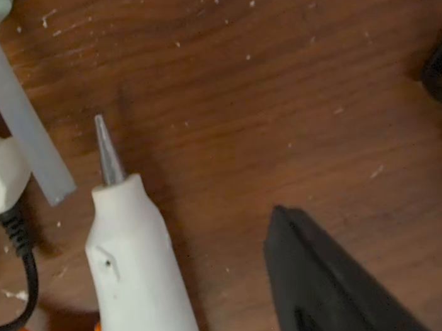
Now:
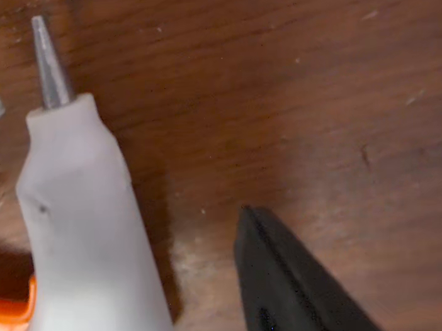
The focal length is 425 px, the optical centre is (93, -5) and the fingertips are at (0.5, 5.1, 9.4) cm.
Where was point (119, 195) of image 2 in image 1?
[164, 253]
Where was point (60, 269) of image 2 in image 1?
[122, 312]
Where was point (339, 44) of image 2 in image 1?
[318, 133]
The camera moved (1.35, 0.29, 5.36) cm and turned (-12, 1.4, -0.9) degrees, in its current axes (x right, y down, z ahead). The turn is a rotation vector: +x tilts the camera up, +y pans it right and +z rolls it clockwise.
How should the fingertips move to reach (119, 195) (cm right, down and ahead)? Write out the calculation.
Match in image 1: (164, 253)
Lens distortion: small, but non-square pixels can throw off triangulation
Estimated depth: about 11.5 cm
Right of the camera: about 0.7 cm
Down from the camera: about 5.1 cm
Offset = (right, down, depth) - fingertips = (0.7, 5.1, 11.5) - (0.5, 5.1, 9.4) = (0.2, 0.0, 2.1) cm
Would the fingertips close on that exact spot? no
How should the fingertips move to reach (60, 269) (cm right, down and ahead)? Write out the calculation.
Match in image 1: (122, 312)
Lens distortion: small
With the camera's turn undone = (122, 312) rotated by (12, -1.4, 0.9) degrees = (105, 191)
Parallax in y = 191 - 269 = -78 px
Pixels from centre = 191 - (-5) = 196 px
Depth = (focal length * move down - pixels from centre * move ahead) / parallax = (425 * 0.29 - 196 * 5.36) / (-78) = (123.25 - 1050.56) / (-78) = -927.31 / (-78) = 11.9 cm
Right of the camera: about -1.0 cm
Down from the camera: about 7.2 cm
Offset = (right, down, depth) - fingertips = (-1.0, 7.2, 11.9) - (0.5, 5.1, 9.4) = (-1.5, 2.1, 2.5) cm
Would the fingertips close on that exact spot? no
